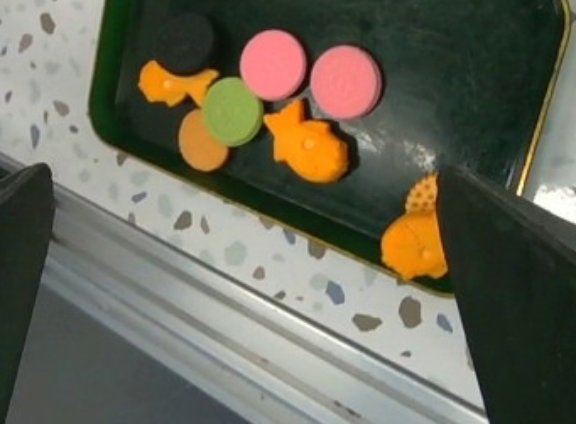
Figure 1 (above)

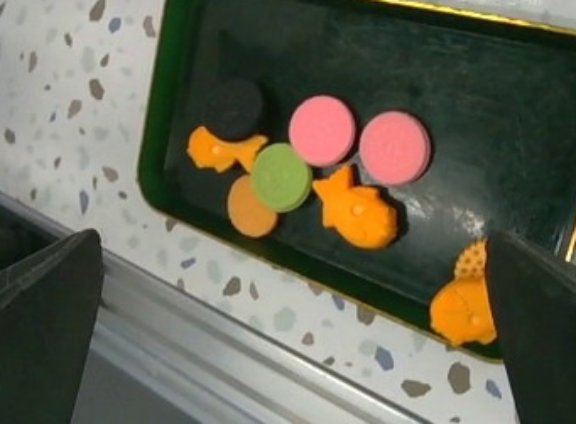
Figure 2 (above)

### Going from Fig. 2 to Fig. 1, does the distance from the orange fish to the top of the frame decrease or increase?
Decrease.

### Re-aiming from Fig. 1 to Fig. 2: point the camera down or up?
Up.

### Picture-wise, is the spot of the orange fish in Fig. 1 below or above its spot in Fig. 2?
Above.

